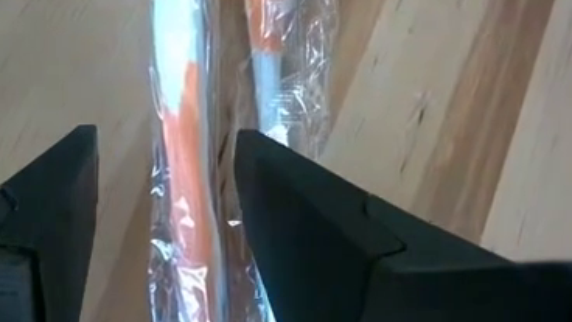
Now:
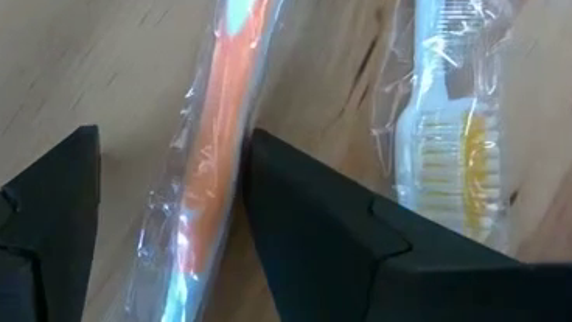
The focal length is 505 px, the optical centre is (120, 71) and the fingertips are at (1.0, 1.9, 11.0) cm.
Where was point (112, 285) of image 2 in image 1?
out of view
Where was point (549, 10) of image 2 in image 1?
[370, 89]
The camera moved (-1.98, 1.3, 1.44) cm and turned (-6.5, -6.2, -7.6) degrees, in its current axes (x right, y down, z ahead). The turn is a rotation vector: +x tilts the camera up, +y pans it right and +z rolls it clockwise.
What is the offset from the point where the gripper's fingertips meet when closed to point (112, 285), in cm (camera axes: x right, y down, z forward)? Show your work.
Match in image 1: out of view, so can't triangulate
Depth: about 10.9 cm
Right of the camera = (x - centre x) * depth / focal length = (112 - 120) * 10.9 / 505 = -0.2 cm
Down from the camera = (y - centre y) * depth / focal length = (285 - 71) * 10.9 / 505 = 4.6 cm
Offset = (right, down, depth) - fingertips = (-0.2, 4.6, 10.9) - (1.0, 1.9, 11.0) = (-1.2, 2.7, -0.1) cm
Would the fingertips close on that exact spot? no
